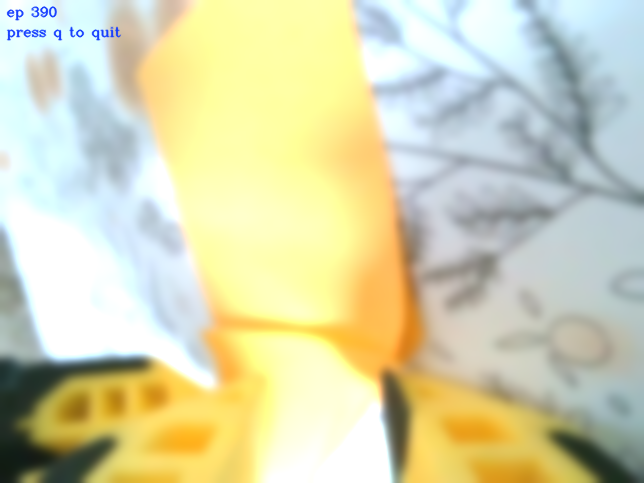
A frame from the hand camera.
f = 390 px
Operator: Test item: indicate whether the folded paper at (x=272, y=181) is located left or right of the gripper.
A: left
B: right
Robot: A: left
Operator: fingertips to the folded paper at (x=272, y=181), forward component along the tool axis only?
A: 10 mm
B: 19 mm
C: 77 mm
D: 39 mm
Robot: D: 39 mm
